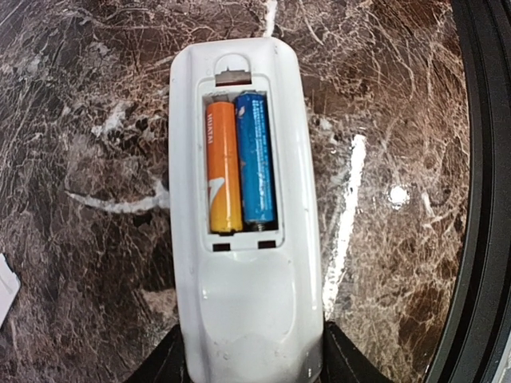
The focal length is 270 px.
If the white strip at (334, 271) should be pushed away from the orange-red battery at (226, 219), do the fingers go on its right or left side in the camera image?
left
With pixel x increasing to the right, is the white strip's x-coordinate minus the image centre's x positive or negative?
positive
